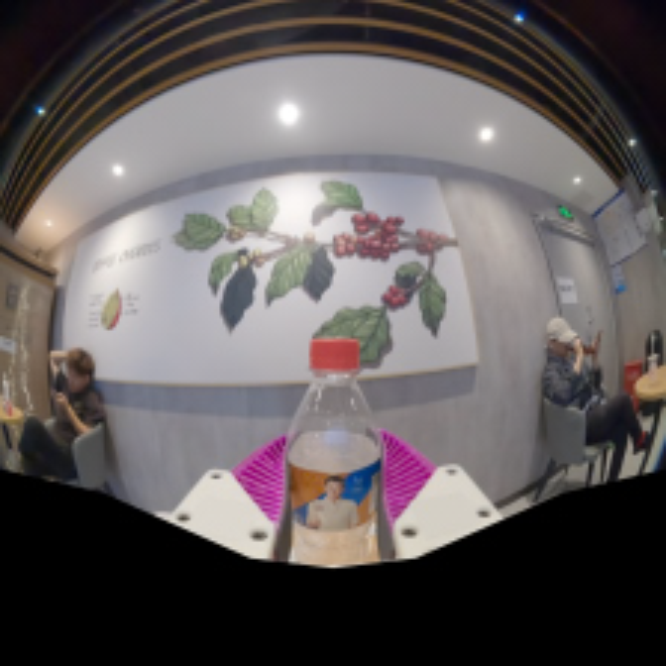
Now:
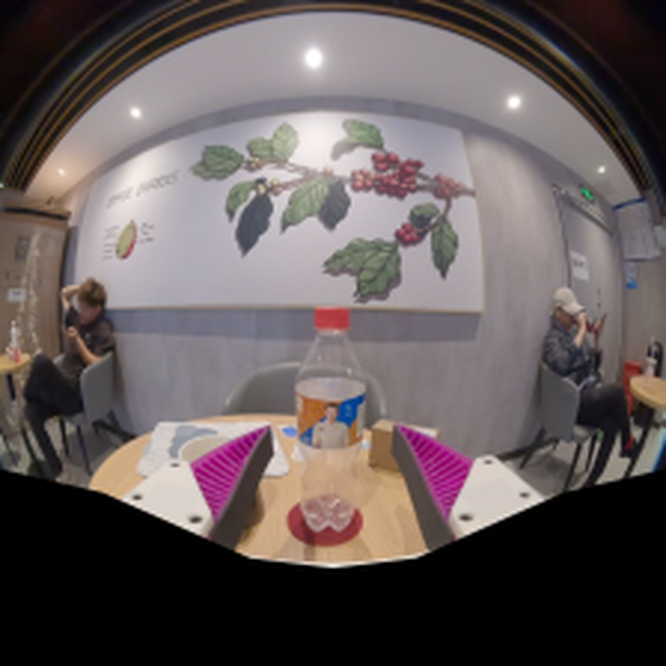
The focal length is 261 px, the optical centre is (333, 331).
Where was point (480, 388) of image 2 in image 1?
[485, 438]
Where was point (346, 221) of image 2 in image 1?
[331, 290]
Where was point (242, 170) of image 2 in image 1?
[223, 241]
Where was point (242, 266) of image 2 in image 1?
[228, 342]
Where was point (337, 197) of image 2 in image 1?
[320, 265]
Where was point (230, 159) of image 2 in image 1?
[211, 228]
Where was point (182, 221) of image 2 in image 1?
[166, 294]
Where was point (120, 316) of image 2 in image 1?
[108, 388]
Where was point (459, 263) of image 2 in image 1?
[449, 318]
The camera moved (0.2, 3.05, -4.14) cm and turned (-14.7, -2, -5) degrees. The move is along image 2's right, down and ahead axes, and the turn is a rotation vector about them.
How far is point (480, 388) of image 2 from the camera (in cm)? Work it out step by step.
In image 1: (485, 438)
Lens distortion: too large to triangulate
Depth by eye ≈ 137.0 cm
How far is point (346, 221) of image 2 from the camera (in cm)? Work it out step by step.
In image 1: (331, 290)
Lens distortion: too large to triangulate
Depth by eye ≈ 124.9 cm
